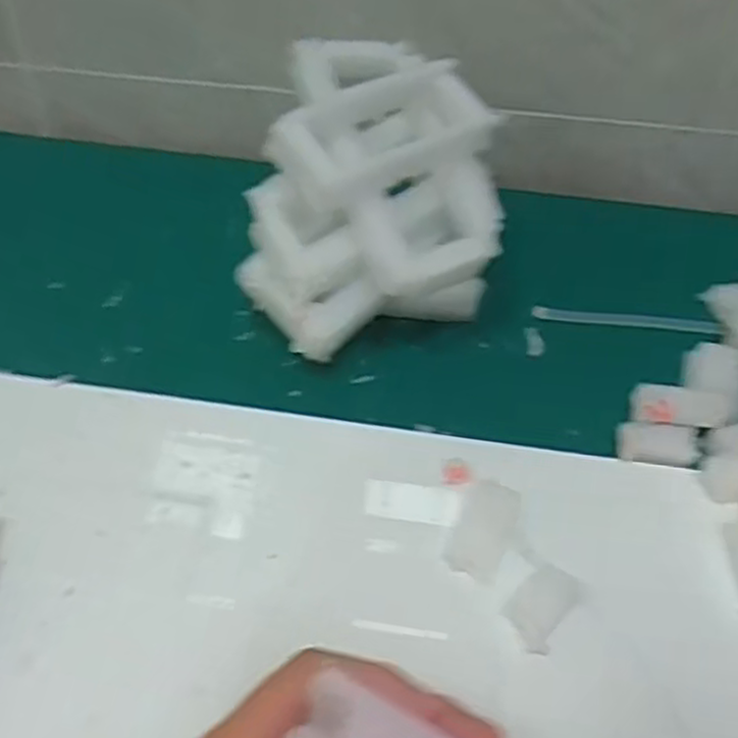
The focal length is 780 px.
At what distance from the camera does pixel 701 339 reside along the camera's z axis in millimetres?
555

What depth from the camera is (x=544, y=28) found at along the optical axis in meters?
0.60

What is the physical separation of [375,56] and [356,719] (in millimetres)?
434

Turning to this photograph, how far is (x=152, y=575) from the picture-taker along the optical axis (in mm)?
427

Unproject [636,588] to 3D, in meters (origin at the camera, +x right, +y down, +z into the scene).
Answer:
(0.150, 0.123, 0.439)

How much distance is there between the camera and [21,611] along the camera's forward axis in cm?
40.5

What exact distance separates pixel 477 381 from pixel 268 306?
5.79 inches

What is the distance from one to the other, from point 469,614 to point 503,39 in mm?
442

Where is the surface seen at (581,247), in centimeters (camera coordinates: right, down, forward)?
(19.9, -11.4, 73.5)

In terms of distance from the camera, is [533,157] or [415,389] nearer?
[415,389]

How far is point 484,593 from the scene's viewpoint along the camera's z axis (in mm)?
427

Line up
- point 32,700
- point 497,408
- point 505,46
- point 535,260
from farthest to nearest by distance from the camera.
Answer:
1. point 535,260
2. point 505,46
3. point 497,408
4. point 32,700

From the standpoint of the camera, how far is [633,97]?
63.9 centimetres

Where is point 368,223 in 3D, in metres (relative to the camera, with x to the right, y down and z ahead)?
(0.000, -0.089, 0.478)

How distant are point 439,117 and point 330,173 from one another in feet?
0.33

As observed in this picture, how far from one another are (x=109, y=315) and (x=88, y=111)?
219 millimetres

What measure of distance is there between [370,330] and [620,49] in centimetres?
30.6

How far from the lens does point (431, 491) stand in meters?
0.46

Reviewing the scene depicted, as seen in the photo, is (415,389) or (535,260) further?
(535,260)

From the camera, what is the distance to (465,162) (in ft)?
1.68

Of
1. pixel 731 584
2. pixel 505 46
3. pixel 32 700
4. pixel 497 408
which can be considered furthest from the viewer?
pixel 505 46

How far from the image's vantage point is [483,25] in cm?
61.9

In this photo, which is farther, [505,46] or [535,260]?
[535,260]
